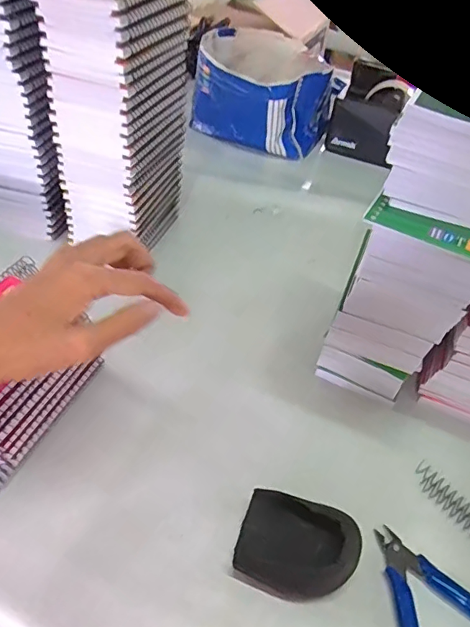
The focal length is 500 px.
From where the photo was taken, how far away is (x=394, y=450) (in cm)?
44.0

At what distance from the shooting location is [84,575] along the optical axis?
34.7cm

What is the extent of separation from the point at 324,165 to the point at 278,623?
652 millimetres

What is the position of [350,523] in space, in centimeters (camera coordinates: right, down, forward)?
(8.6, 15.7, 37.2)

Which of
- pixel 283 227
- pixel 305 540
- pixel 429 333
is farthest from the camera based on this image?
pixel 283 227

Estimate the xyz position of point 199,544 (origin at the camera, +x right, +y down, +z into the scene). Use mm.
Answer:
(-26, 171, 368)

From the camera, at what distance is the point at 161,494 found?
0.394 meters

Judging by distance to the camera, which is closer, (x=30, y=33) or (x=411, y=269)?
(x=411, y=269)

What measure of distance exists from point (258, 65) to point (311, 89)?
0.585 feet

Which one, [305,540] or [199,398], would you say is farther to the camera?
[199,398]

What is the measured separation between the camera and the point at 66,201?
0.554 metres

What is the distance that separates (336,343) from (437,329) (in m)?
0.087

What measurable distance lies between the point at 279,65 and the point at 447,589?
824 millimetres

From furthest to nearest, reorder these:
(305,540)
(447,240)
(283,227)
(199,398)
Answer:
(283,227) > (199,398) > (305,540) > (447,240)

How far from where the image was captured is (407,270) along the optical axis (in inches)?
14.81

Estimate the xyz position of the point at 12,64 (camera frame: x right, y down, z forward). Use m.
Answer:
(-0.208, -0.233, 0.466)

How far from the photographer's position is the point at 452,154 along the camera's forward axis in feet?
0.990

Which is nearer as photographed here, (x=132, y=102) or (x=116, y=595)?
(x=116, y=595)

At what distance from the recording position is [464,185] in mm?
310

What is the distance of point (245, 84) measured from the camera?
720 mm

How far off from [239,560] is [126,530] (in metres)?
0.087

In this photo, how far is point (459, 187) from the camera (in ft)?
1.025

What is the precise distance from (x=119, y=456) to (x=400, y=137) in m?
0.320
